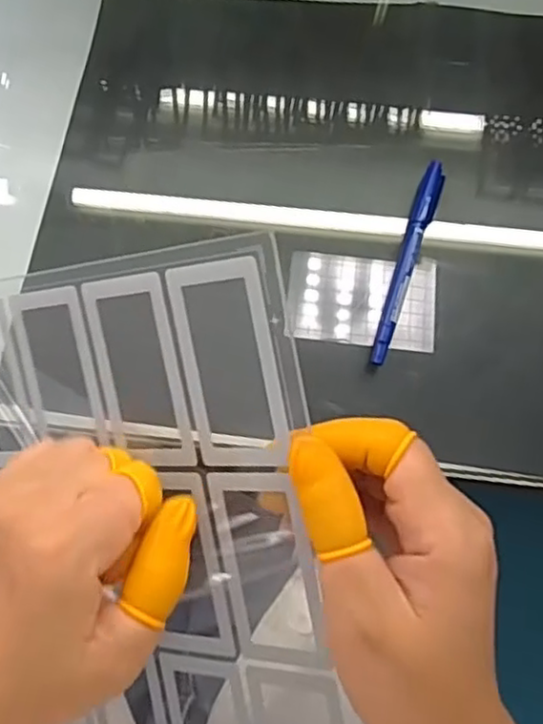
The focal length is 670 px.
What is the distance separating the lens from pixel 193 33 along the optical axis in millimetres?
714

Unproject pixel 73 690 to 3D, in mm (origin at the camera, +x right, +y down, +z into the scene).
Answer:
(-70, 114, 245)

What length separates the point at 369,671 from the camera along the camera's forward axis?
0.232 m

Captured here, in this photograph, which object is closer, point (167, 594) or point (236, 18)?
point (167, 594)

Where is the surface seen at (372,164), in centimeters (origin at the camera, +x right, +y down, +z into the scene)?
(10.6, -21.0, 69.5)

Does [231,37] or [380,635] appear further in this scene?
[231,37]

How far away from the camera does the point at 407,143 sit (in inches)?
27.69

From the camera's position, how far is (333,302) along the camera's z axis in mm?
2811

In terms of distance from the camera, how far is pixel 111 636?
24.4 centimetres

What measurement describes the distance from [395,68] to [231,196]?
0.235 metres

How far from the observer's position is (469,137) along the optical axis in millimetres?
710

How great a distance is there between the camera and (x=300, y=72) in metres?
0.721

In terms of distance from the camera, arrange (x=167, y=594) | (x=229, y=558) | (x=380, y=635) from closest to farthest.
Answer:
(x=380, y=635) → (x=167, y=594) → (x=229, y=558)

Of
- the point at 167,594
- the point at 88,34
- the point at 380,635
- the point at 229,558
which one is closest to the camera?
the point at 380,635

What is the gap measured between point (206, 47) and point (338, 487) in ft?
2.074

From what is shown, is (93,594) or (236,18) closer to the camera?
(93,594)

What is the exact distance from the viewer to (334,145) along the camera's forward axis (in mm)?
695

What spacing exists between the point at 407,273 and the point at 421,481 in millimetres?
212

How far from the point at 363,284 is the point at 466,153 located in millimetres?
2106

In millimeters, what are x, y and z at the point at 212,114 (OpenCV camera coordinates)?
(-65, -271, 704)

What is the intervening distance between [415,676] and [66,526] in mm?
126

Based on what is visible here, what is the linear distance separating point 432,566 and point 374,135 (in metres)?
0.571

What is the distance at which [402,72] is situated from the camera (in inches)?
28.64
